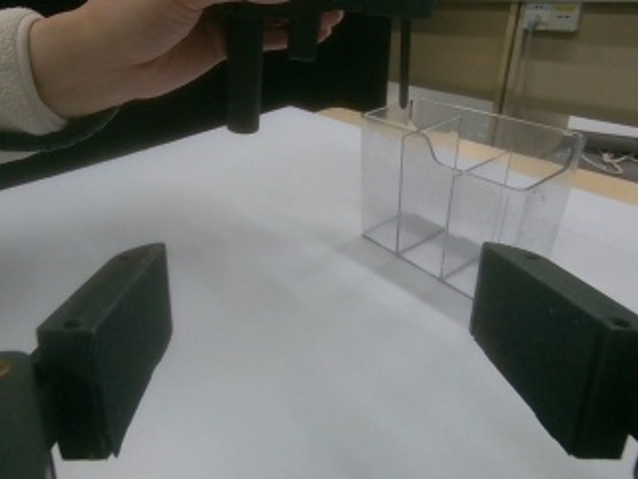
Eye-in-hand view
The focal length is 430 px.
Compare the spot at (128, 376) with the spot at (573, 166): which one is closer to the camera? the spot at (128, 376)
How far away does the spot at (399, 362) sit from the point where this was shot, in cm? 25.5 cm
Guess how far the spot at (367, 290) is from the lens. (Unit: cm) 30.9 cm
Along the viewing direction, how far away is the spot at (595, 350), in cm? 7.4 cm
Calculate the distance from the spot at (367, 290) to the spot at (591, 232). (Unit: cm) 19.3 cm
Estimate the distance between the camera and the spot at (591, 232). (Unit: cm) 36.2 cm
What's the range from the camera to the spot at (112, 316), in cm? 6.7 cm
